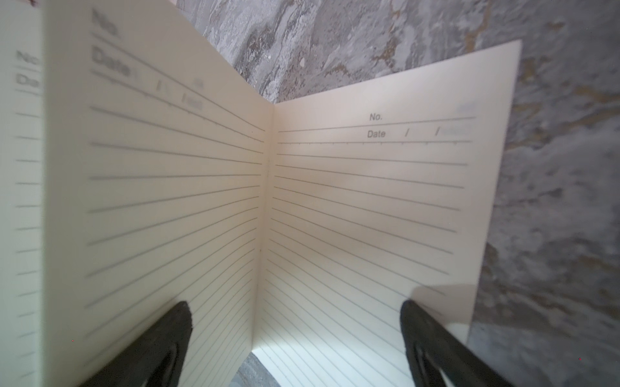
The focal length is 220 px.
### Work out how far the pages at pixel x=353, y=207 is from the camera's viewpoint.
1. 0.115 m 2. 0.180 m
1

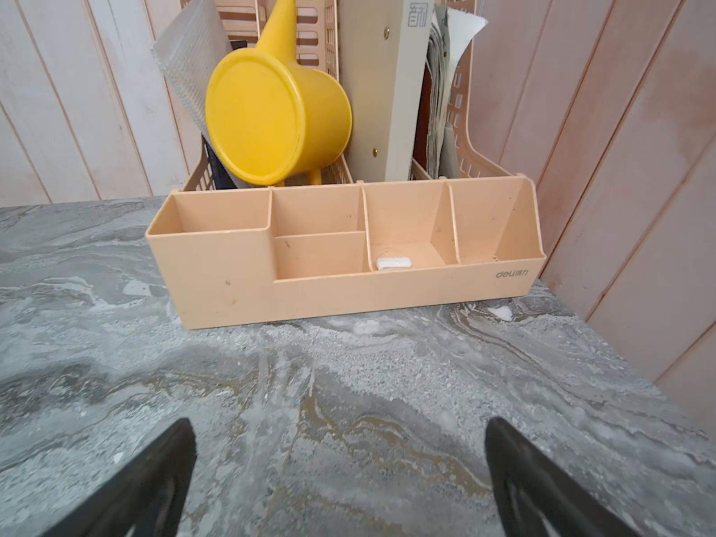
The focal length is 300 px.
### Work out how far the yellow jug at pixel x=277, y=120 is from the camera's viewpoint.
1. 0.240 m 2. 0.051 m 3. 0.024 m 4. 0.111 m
1

